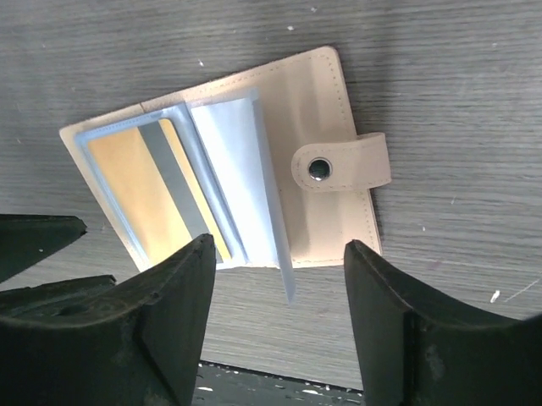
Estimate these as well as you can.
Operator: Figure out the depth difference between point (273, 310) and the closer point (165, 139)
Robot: Close to 2.0 in.
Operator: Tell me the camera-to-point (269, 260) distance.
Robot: Around 8.0 in.
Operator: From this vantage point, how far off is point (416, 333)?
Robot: Depth: 2.6 in.
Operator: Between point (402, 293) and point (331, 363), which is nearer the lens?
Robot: The closer one is point (402, 293).
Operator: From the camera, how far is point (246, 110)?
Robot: Somewhere near 6.6 in.
